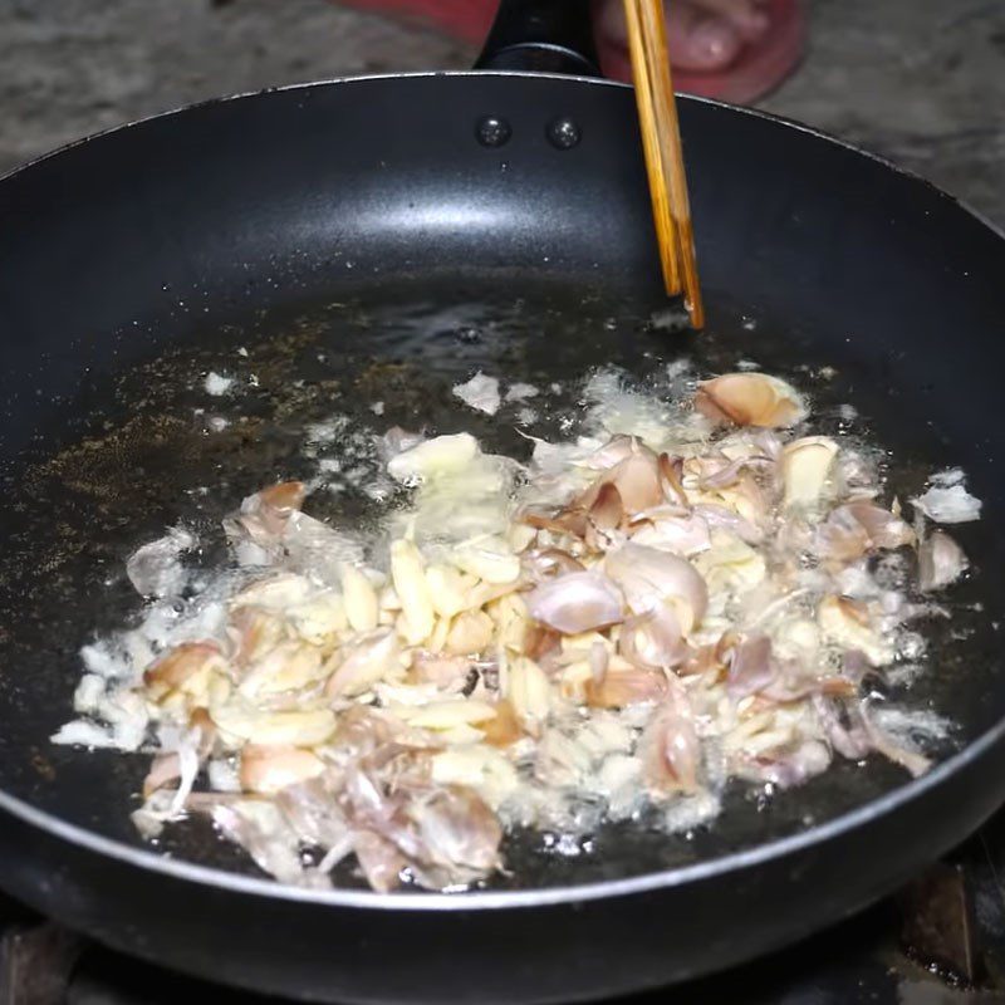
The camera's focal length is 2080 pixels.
> Could a parallel gripper set to 30mm close around the garlic clove near (x=750, y=401)? (yes/no)
yes
> closer one? the sliced garlic near (x=275, y=725) / the garlic clove near (x=750, y=401)
the sliced garlic
> How much length does the garlic clove near (x=750, y=401) have, in mm?
28mm
> What is the length of the sliced garlic near (x=275, y=725) at its widest or tallest, whichever is longer, in mm?
27mm
